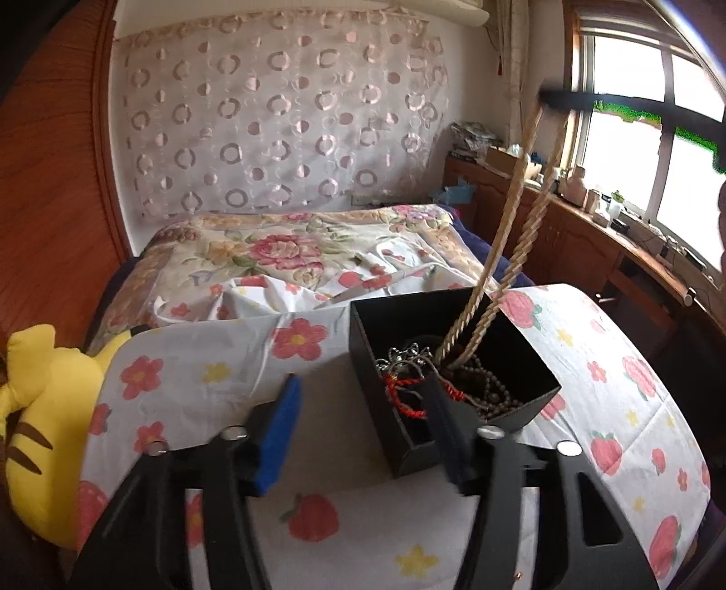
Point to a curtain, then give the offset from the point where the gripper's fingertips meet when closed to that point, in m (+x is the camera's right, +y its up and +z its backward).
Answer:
(282, 118), offset (-0.519, 1.264, -1.311)

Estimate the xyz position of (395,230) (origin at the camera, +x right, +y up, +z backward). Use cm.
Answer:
(14.1, 33.5, -115.6)

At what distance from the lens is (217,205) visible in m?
1.67

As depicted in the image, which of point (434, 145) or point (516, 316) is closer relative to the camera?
point (516, 316)

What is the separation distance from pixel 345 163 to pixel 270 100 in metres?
0.71

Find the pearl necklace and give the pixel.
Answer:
(499, 254)

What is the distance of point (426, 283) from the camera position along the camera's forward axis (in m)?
0.61

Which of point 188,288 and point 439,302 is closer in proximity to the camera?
point 439,302

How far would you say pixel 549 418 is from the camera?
200 millimetres

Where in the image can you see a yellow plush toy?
(41, 408)

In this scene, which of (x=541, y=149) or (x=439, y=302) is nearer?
(x=439, y=302)

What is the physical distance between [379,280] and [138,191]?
1.91m

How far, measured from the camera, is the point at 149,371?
0.692 feet

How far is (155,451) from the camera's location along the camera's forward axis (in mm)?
56

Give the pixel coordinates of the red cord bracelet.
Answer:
(402, 395)

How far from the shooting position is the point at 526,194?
1.32 metres

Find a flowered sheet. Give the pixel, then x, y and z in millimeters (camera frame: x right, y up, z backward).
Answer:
(204, 363), at (-148, -51, -229)

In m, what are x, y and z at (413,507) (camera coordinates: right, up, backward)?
(0.034, -0.131, -0.149)

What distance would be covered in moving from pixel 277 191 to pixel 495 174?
4.831ft

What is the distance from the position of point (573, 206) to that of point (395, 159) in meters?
1.26

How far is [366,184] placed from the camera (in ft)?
6.28

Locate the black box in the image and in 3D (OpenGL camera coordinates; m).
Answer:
(404, 317), at (0.036, -0.008, -0.240)

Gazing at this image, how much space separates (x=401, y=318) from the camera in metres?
0.24
